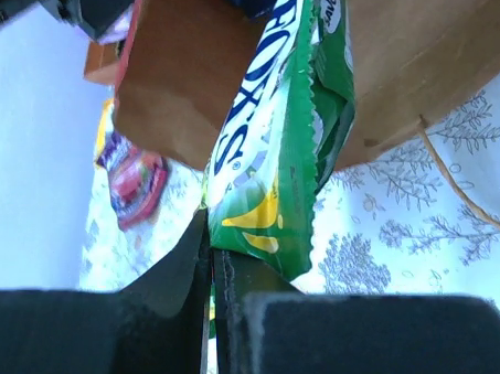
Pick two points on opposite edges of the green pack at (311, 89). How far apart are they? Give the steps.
True size ≈ 3.2 cm
Endpoints: (247, 71), (352, 101)
Size in pixels = √((352 - 247)² + (101 - 71)²) = 109 px
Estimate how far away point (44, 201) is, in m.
0.761
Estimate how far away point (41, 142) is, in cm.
75.9
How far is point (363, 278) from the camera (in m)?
0.288
